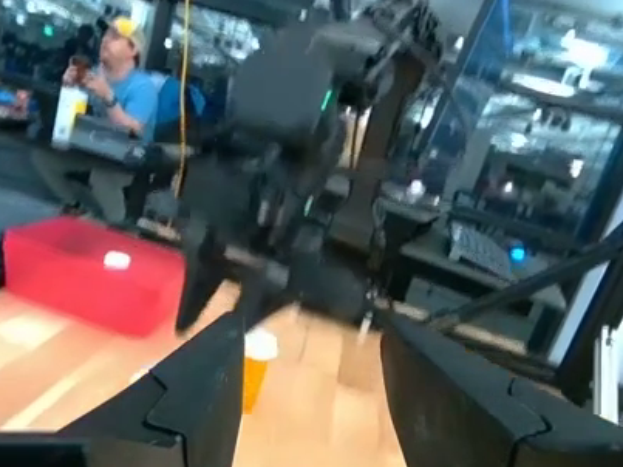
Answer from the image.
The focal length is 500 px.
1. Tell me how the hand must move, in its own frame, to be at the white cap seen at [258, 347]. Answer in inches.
left: 0.8, down: 6.9, forward: 11.6
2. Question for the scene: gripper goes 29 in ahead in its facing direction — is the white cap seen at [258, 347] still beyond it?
no
